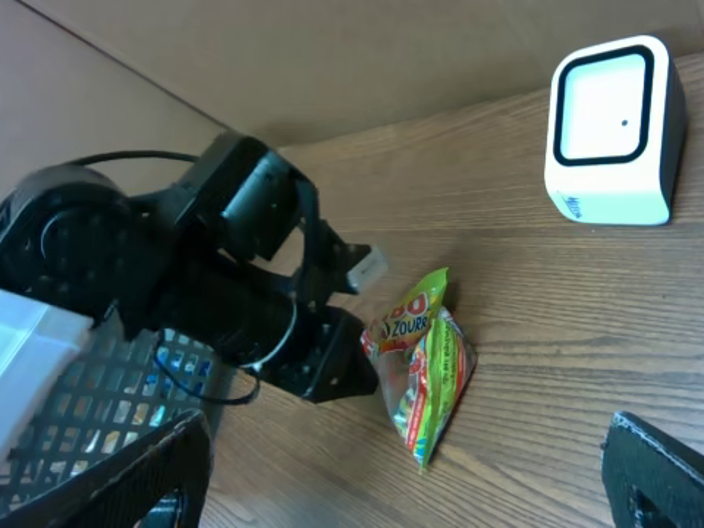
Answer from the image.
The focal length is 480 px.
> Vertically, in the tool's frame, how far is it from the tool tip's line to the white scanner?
10 mm up.
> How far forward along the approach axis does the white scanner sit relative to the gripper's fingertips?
282 mm.
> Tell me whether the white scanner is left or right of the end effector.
Right.
